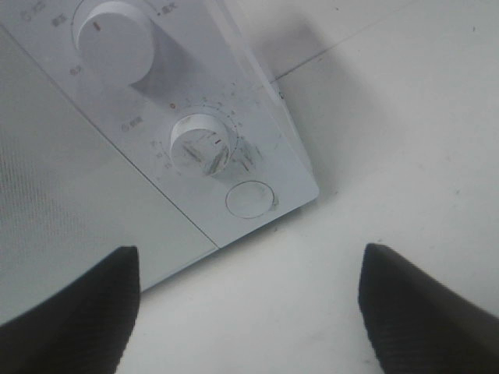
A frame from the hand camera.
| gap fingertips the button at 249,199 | 161 mm |
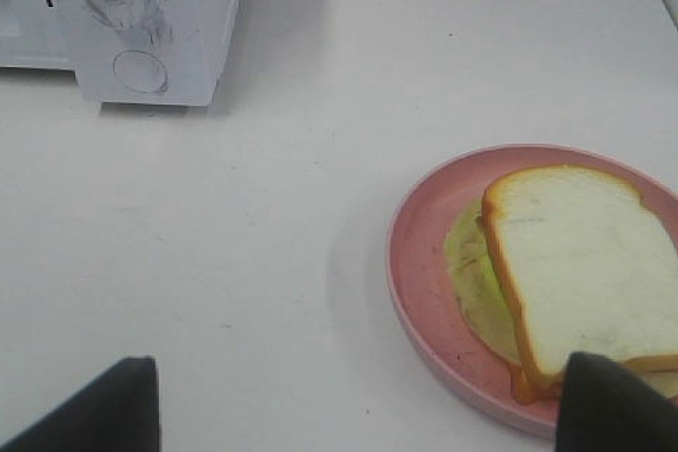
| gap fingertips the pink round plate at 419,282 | 307 mm |
